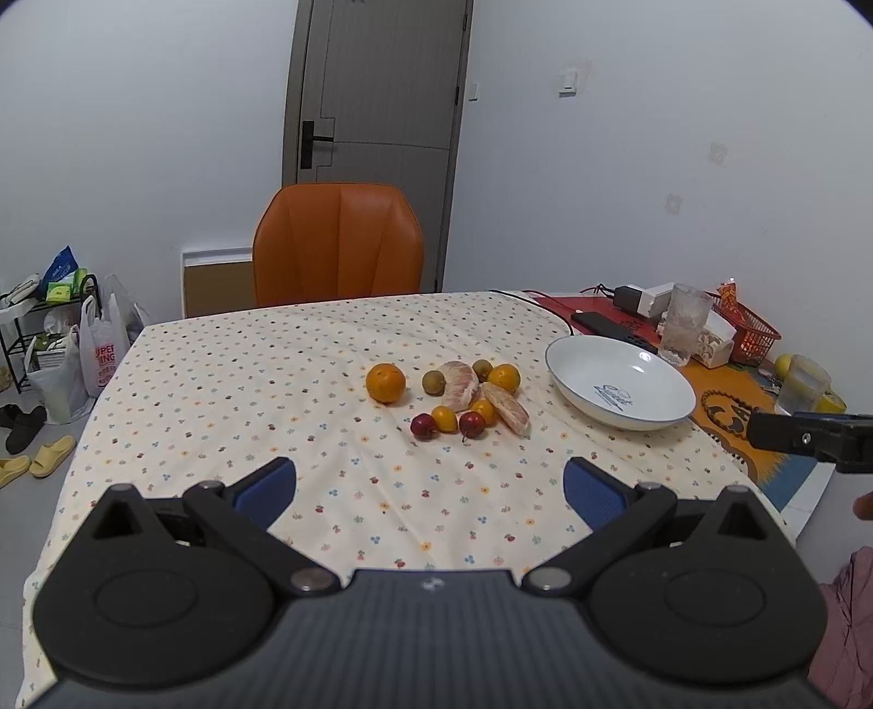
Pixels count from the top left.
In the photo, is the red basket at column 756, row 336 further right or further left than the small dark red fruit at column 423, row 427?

right

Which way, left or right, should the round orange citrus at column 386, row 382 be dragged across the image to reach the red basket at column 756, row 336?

right

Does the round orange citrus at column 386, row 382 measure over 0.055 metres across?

No.

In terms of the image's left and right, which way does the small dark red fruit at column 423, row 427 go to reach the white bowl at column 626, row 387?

right

